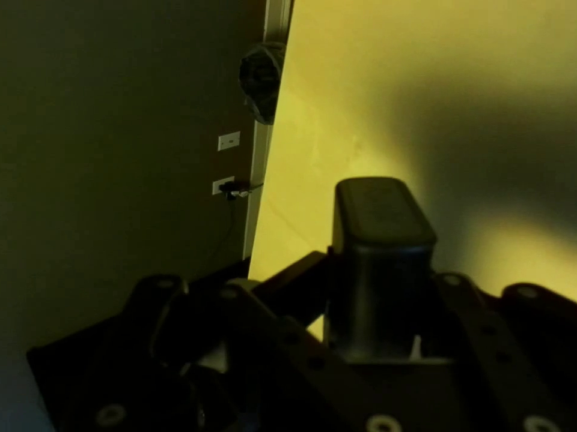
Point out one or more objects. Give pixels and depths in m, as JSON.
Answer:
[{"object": "remote control", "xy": [382, 228], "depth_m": 0.129}, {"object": "yellow tabletop", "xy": [314, 150], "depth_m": 0.255}, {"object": "wall", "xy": [62, 150], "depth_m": 1.472}]

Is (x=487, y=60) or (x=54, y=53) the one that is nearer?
(x=487, y=60)

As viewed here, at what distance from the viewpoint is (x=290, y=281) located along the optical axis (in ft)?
0.42

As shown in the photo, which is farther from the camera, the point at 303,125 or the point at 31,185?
the point at 31,185

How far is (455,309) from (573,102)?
0.09 meters

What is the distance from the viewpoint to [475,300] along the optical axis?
12.0cm

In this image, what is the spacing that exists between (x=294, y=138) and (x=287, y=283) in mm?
153

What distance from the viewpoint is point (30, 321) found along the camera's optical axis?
1.69 meters

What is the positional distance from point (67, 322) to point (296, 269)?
1.96 m

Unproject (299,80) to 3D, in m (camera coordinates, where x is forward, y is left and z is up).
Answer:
(0.247, -0.006, 0.076)

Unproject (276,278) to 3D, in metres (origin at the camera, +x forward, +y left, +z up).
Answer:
(0.132, 0.004, -0.019)

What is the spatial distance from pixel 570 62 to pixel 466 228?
0.244ft

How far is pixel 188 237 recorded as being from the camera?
205.9 cm

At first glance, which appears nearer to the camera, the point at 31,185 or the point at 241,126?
the point at 31,185

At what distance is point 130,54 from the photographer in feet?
4.80

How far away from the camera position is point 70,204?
5.179ft

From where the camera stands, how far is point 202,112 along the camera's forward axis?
5.793 feet

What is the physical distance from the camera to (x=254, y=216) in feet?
7.47
